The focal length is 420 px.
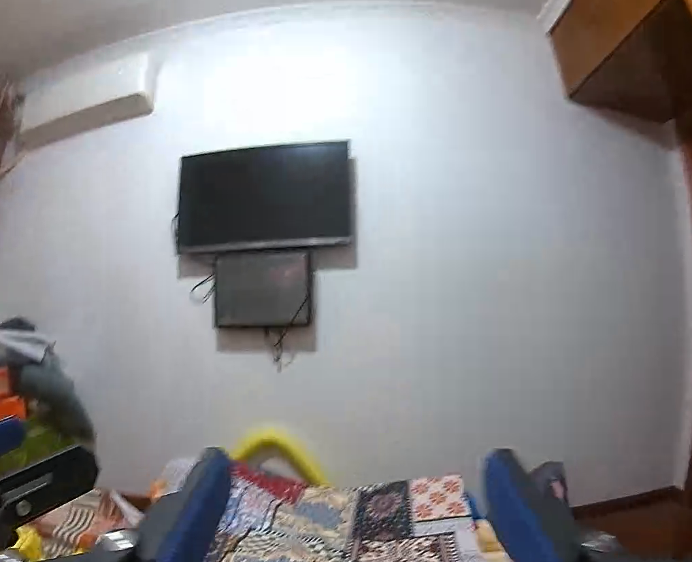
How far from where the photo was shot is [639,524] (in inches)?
54.26

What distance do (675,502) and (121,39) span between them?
3897mm

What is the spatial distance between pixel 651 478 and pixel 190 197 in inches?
100.86

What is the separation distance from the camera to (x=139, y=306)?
5.542 ft

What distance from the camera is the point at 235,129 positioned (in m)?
1.756

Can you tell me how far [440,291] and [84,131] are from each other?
194.4 cm

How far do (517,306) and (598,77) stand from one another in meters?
1.130

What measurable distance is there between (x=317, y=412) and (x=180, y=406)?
23.44 inches

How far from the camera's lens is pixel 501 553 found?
663mm

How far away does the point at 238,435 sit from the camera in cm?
161.8

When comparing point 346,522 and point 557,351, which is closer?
point 346,522

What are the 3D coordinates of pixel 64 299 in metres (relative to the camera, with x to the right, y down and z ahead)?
(-1.356, 0.033, 1.704)

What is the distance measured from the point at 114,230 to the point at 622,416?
8.243 ft

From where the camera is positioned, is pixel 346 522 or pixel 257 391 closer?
pixel 346 522

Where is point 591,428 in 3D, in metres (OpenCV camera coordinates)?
(1.114, 0.625, 1.575)

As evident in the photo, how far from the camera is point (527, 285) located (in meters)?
1.643

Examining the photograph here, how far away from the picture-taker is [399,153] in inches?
67.57

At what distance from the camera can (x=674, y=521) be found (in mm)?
1305

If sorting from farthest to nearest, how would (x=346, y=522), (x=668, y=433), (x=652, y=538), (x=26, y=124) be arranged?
(x=26, y=124)
(x=668, y=433)
(x=652, y=538)
(x=346, y=522)

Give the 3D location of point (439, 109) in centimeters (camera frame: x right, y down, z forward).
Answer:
(40.6, -77.4, 173.4)

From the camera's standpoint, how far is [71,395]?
1554 mm

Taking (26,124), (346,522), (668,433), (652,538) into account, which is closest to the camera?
(346,522)
